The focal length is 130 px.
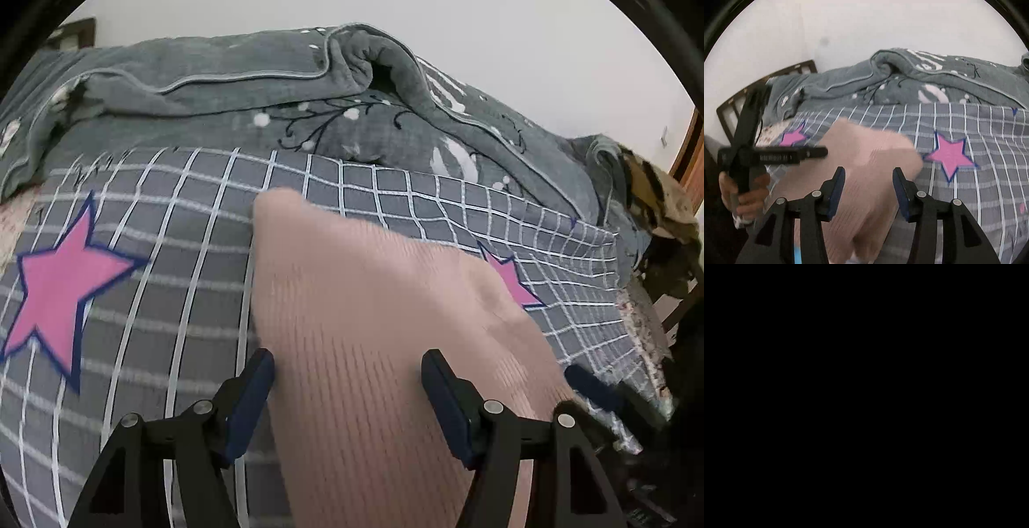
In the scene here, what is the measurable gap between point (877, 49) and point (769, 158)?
32.97 inches

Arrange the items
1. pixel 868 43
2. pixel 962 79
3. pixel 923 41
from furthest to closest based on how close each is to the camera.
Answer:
pixel 868 43
pixel 923 41
pixel 962 79

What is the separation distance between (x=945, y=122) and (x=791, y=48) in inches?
49.56

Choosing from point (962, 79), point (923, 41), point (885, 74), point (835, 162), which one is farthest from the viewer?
point (923, 41)

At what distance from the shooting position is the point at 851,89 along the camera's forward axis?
43.7 cm

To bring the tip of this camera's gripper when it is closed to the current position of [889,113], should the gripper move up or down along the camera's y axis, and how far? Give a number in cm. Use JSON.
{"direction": "up", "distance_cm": 11.1}

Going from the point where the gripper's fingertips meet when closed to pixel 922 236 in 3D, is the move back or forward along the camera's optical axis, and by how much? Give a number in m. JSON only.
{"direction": "back", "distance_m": 0.088}

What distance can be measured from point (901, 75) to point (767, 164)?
42.2cm

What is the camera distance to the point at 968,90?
0.820 feet

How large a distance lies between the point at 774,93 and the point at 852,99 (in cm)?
57.0

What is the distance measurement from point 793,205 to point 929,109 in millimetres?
343

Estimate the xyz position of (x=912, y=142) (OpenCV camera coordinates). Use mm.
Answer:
(93, 8, 258)

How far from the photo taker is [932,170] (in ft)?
0.642

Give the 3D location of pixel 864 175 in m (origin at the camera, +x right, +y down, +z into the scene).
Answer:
(-0.005, 0.049, 0.158)

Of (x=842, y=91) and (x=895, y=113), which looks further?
(x=842, y=91)

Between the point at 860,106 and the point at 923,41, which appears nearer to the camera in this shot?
the point at 860,106

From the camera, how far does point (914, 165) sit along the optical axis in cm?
16.4

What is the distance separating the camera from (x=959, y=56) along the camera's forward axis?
356mm

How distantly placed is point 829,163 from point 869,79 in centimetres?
33.4

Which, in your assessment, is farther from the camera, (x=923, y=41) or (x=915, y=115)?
(x=923, y=41)

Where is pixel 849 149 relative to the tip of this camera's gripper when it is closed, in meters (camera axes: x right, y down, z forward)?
(-0.033, -0.017, 0.078)

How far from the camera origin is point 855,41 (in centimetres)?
68.7

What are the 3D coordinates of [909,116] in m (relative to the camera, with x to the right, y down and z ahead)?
(0.110, -0.060, 0.323)

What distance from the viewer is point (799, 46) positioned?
79.5 centimetres

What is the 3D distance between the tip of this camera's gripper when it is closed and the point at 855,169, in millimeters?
44

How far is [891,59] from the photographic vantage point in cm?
34.0

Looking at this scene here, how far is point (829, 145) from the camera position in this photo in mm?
222
